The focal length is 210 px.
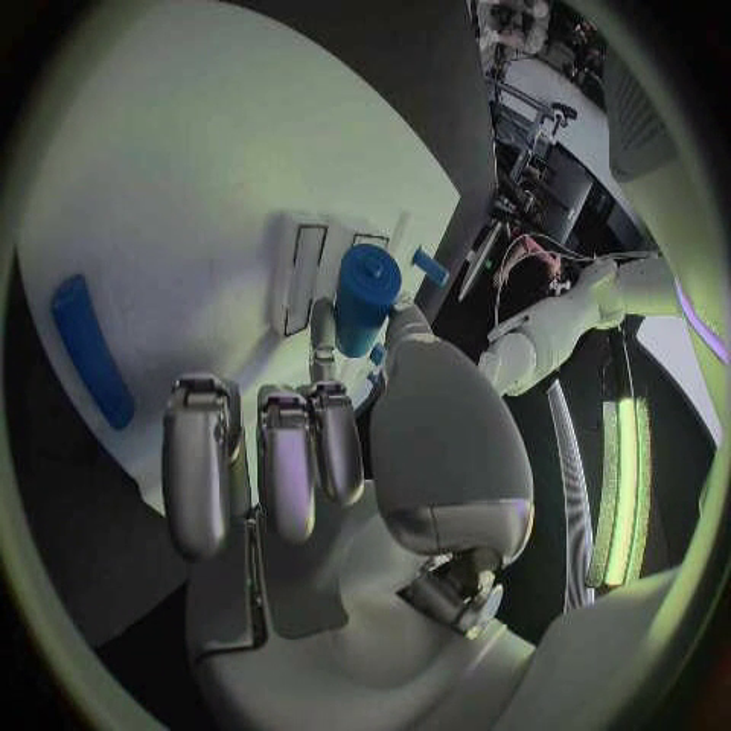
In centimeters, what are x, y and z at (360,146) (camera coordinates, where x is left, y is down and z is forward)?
(0.0, -9.8, 9.0)

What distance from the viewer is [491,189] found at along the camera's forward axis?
37.2 cm

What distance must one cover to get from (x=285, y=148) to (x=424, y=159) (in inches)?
5.12

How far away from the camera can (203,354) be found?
8.8 cm

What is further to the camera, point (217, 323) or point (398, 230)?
point (398, 230)

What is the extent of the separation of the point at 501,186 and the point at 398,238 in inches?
21.22

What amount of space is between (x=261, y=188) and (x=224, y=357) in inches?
2.90

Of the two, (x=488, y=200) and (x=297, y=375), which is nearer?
(x=297, y=375)

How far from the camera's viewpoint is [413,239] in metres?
0.202

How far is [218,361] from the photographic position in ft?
0.323

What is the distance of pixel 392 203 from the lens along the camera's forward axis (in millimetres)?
141

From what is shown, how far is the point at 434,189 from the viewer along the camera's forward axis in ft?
0.584

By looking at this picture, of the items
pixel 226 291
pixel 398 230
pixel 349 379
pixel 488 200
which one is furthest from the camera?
pixel 488 200

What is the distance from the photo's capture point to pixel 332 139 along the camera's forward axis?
77 millimetres

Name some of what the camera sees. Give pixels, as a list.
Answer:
- blue peg [366, 297]

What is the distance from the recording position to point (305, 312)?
0.392ft

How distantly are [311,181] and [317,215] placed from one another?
0.017 meters

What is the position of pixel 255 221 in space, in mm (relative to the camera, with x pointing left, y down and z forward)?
(46, -51, 75)
